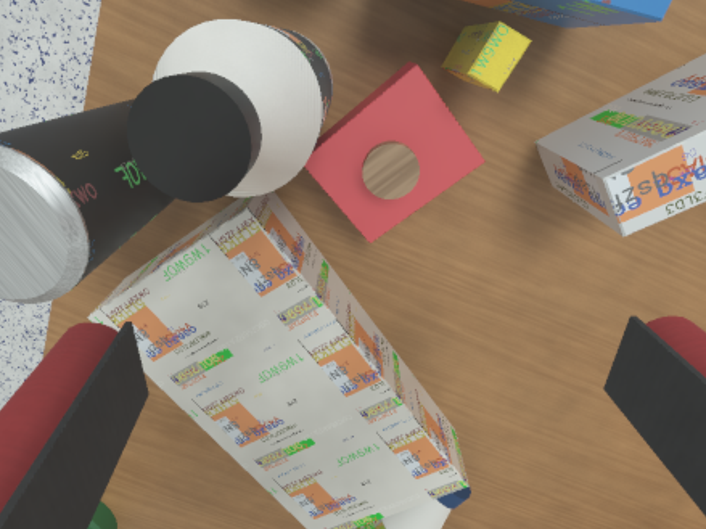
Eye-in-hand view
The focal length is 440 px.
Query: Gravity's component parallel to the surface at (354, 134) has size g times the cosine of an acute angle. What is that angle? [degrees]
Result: 90°.
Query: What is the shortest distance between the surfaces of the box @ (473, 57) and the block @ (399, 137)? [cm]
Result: 1.1 cm.
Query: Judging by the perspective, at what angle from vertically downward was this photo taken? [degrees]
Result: 27°.
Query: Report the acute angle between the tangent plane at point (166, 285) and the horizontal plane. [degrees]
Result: 0°.
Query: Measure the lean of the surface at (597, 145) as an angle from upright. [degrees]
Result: 0°.
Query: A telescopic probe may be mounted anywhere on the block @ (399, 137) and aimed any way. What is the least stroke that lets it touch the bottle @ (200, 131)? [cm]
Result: 0.5 cm.
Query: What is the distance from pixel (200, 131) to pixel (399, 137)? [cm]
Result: 12.7 cm.
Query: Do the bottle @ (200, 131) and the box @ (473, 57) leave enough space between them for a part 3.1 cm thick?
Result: Yes.
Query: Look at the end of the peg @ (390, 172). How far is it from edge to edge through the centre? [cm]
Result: 2.7 cm.
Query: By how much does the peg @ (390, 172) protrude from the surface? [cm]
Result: 0.7 cm.
